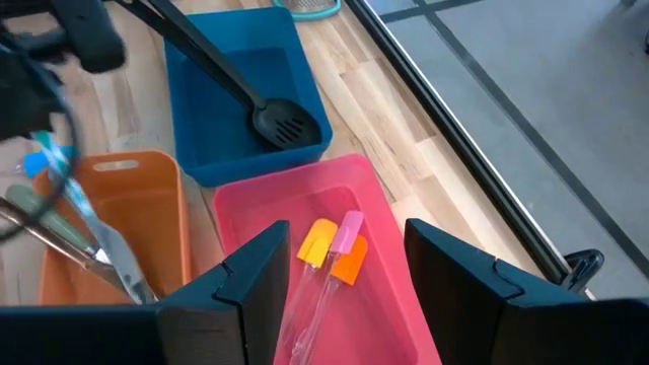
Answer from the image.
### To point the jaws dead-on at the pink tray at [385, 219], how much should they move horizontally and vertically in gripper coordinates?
0.062 m to the right; 0.124 m down

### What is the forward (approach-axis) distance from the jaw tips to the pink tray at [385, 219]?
0.249 m

